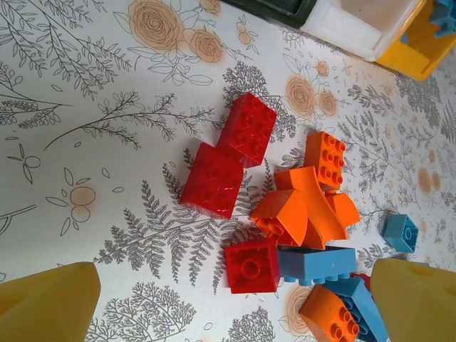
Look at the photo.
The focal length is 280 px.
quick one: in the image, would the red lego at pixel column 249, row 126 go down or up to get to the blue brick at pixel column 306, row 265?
down
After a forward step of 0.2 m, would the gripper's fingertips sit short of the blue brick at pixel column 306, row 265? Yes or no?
no
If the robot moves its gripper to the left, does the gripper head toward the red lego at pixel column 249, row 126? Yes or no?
no
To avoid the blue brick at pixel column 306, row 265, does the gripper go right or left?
left
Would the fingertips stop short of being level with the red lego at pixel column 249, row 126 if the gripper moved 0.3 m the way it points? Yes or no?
no
